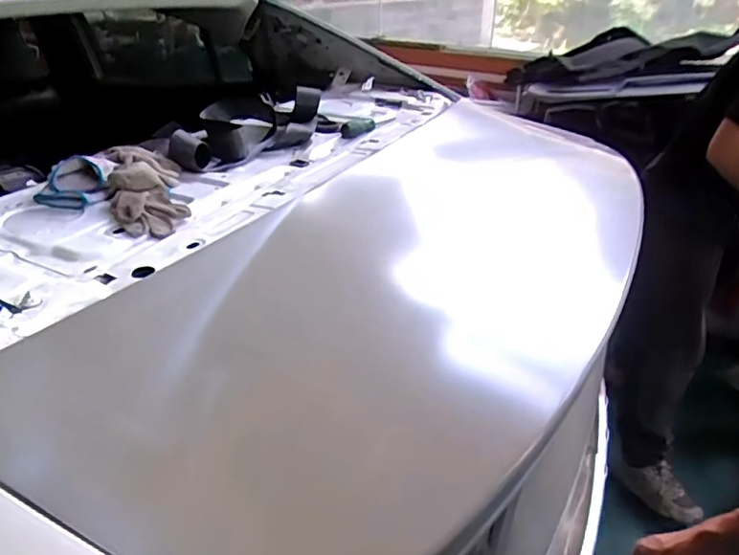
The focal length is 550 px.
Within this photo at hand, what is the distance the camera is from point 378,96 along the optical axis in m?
1.359

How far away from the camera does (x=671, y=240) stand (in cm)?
131.1

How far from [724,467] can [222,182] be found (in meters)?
1.719

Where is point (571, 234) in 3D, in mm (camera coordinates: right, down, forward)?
(542, -114, 1483)

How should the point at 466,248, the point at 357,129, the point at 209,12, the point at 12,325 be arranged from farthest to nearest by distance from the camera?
1. the point at 209,12
2. the point at 466,248
3. the point at 357,129
4. the point at 12,325

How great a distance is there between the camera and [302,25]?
1.599 meters

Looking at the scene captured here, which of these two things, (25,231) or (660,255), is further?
(660,255)

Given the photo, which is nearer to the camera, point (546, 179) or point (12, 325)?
point (12, 325)

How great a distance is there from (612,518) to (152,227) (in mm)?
1352

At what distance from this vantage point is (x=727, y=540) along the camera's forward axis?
0.524 metres

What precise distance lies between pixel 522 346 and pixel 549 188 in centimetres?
62.0

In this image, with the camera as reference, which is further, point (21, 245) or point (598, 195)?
point (598, 195)

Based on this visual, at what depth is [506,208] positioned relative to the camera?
1393 millimetres

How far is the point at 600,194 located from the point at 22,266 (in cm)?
122.8

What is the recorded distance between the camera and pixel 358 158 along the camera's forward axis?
3.173 feet

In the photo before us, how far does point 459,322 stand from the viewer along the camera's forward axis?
168.5 centimetres

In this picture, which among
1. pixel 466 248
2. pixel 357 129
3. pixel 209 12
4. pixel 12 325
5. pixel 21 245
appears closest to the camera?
pixel 12 325

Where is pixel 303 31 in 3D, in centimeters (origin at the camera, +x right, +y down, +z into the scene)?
(-19.0, -71.3, 160.2)

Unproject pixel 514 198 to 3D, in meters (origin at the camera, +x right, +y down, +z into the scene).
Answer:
(0.357, -0.194, 1.365)

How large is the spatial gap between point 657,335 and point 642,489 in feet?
1.428

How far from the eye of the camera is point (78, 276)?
59.5 centimetres

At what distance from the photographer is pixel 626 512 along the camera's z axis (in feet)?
4.766

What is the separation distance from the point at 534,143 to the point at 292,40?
30.90 inches
